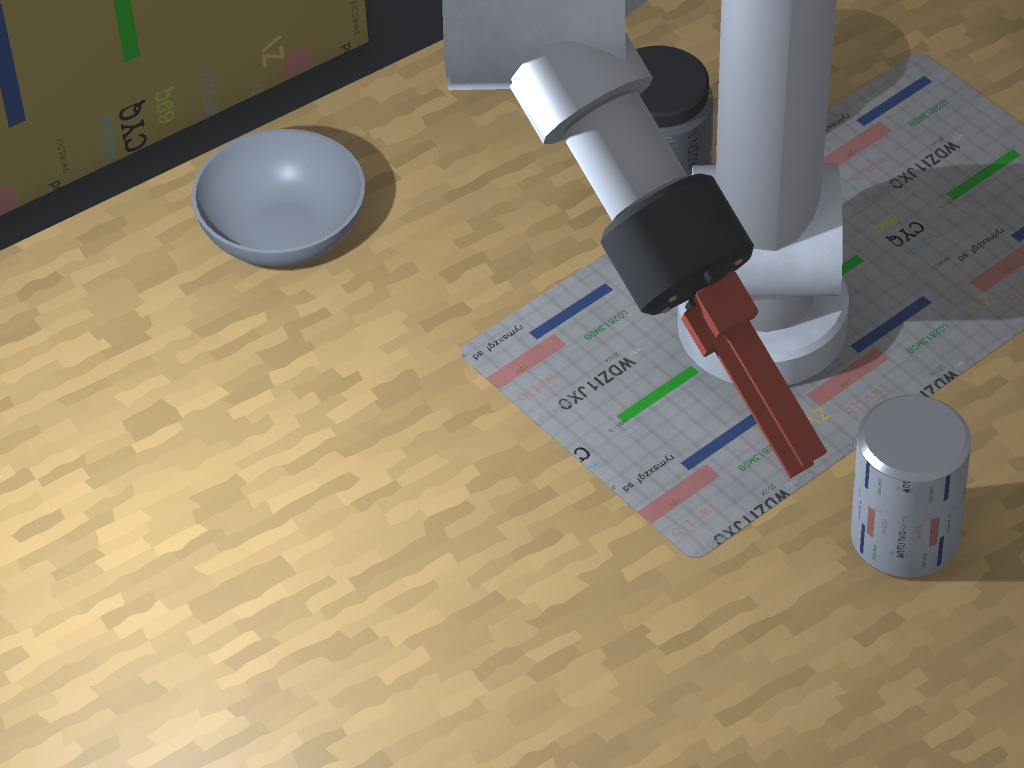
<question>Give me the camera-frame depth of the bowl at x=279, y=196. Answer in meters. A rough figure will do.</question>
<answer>About 2.4 m.</answer>
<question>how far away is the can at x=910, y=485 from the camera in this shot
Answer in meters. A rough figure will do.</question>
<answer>About 2.1 m.</answer>
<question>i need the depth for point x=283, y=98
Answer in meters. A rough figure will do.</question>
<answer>About 3.8 m.</answer>
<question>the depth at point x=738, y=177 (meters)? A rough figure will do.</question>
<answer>About 2.1 m.</answer>
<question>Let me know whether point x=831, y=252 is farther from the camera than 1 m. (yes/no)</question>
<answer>Yes.</answer>
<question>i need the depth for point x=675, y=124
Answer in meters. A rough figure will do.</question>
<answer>About 2.3 m.</answer>
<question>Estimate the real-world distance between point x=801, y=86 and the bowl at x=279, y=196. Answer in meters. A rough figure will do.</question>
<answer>About 0.5 m.</answer>
